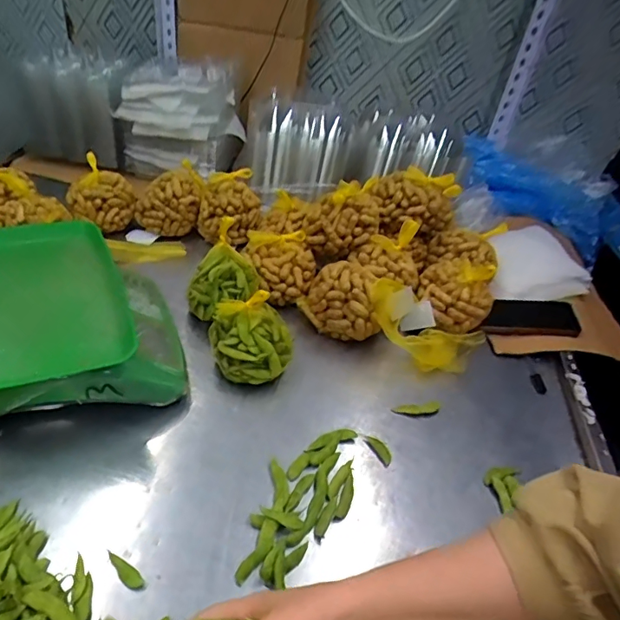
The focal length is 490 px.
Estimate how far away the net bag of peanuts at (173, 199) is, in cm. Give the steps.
Opposite edges: (184, 161), (183, 236)
True size ≈ 13.4 cm
Apparent size = √((184 - 183)² + (236 - 161)²) = 75 px
Depth = focal length · true size / apparent size = 490 · 13.4 / 75 = 87.5 cm
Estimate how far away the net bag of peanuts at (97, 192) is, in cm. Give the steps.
Opposite edges: (70, 185), (132, 220)
True size ≈ 12.5 cm
Apparent size = √((132 - 70)² + (220 - 185)²) = 71 px
Depth = focal length · true size / apparent size = 490 · 12.5 / 71 = 86.3 cm
